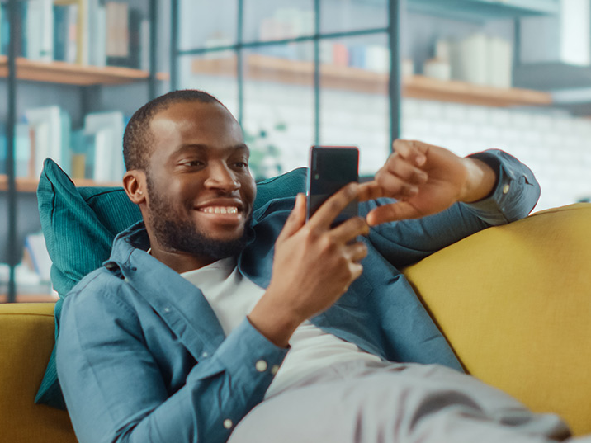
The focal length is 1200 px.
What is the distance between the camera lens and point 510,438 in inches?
44.4

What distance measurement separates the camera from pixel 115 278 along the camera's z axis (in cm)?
166

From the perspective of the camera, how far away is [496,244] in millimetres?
1722

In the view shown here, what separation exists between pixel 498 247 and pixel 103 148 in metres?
2.80

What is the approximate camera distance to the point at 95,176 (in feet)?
14.1

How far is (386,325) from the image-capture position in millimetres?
1751

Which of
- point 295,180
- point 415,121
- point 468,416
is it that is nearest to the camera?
point 468,416

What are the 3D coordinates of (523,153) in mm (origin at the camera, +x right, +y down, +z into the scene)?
(1143, -344, 6123)

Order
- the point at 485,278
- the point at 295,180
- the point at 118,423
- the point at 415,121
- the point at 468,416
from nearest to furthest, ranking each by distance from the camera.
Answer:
the point at 468,416 → the point at 118,423 → the point at 485,278 → the point at 295,180 → the point at 415,121

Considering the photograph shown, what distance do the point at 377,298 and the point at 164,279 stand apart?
0.33m

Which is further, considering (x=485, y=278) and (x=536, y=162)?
(x=536, y=162)

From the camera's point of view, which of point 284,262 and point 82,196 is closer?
point 284,262

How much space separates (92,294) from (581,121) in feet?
16.9

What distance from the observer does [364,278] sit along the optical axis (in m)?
1.80

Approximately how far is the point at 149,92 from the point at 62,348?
299 centimetres

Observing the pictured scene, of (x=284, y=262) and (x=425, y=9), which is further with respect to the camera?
(x=425, y=9)

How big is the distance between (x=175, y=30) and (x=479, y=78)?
1665 mm

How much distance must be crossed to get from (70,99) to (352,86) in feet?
3.71

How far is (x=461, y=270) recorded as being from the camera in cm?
175

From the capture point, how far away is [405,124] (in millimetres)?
5474

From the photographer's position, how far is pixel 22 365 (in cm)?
172

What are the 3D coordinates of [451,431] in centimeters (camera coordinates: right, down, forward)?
(15, 20, 116)

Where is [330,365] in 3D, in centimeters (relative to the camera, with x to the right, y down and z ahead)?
(4, 18, 150)
